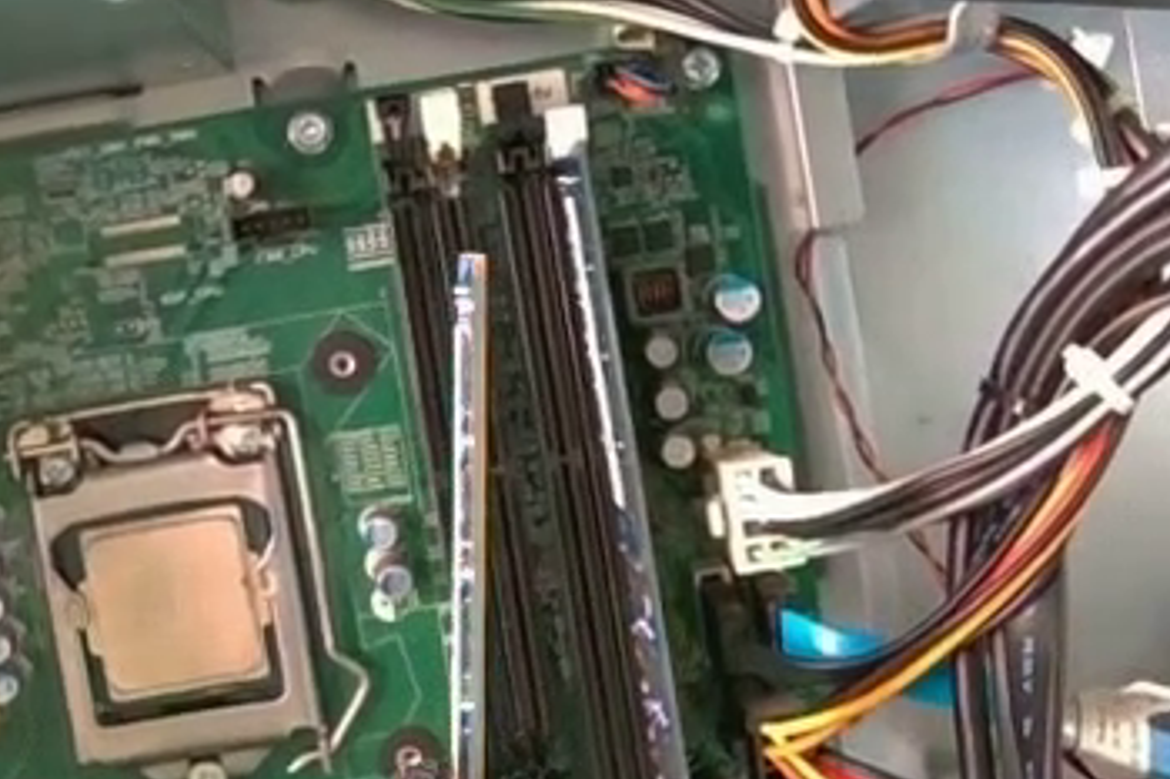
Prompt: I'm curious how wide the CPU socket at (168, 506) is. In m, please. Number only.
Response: 0.050

